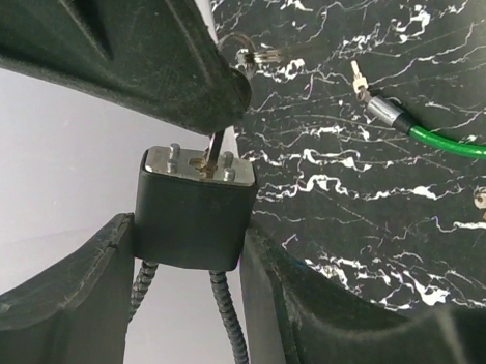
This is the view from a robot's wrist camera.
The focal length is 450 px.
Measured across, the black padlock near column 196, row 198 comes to 3.2 cm.
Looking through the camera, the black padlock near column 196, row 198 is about 12.3 cm away.
